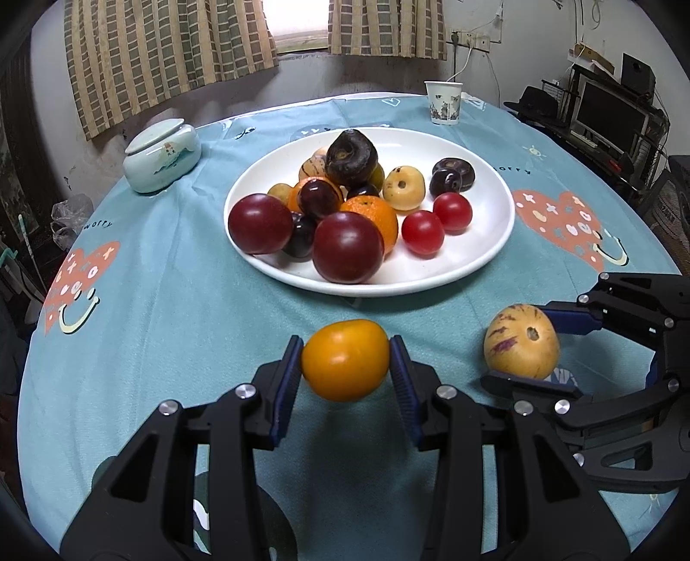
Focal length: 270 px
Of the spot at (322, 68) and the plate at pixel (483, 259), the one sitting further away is the spot at (322, 68).
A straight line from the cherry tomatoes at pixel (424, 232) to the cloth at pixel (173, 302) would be 7.7 inches long.
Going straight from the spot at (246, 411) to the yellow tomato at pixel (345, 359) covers 1.7 inches.
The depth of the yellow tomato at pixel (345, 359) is 3.9 inches.
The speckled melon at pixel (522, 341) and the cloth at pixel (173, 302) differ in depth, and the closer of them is the speckled melon.
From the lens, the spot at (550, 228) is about 8.3 inches away.
